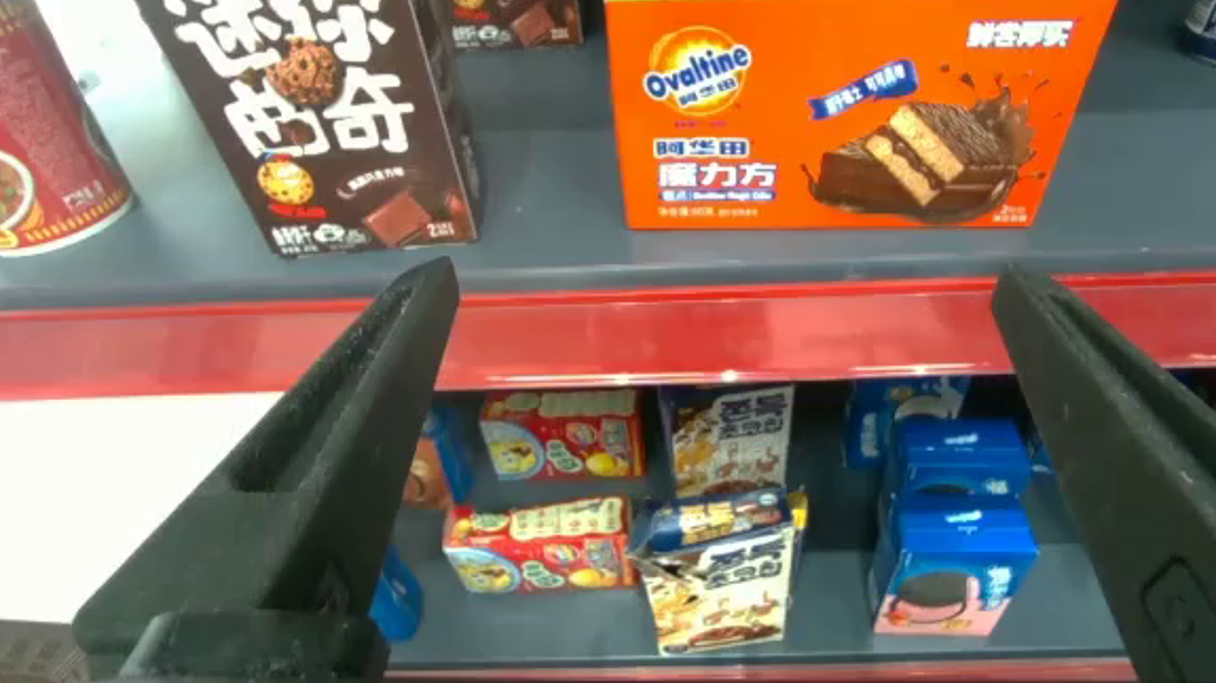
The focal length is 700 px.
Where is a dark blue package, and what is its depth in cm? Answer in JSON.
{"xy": [959, 455], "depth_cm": 52.8}
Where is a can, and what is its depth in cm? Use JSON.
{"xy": [62, 189], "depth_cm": 28.7}
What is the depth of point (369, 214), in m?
0.278
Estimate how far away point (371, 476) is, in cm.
9.4
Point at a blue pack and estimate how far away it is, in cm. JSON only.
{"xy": [954, 557], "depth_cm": 49.2}
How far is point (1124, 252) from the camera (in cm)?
28.8
